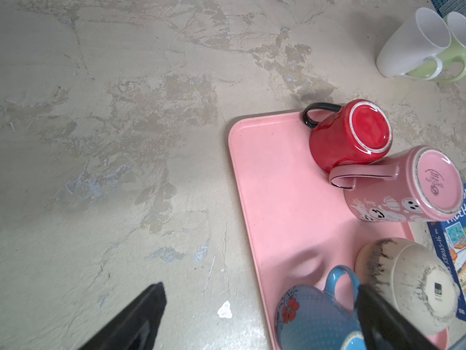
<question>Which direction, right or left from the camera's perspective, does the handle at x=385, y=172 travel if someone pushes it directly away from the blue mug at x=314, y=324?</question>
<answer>right</answer>
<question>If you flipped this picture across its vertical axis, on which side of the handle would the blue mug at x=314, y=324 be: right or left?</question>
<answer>right</answer>
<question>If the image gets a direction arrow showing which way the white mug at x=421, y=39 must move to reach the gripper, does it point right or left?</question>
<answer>left</answer>
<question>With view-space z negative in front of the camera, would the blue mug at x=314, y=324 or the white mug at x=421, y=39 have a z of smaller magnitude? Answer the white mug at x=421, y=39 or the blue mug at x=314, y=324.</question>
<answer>the blue mug</answer>
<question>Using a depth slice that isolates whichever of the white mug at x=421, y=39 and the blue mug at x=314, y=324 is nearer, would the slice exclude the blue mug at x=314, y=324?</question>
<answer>no</answer>
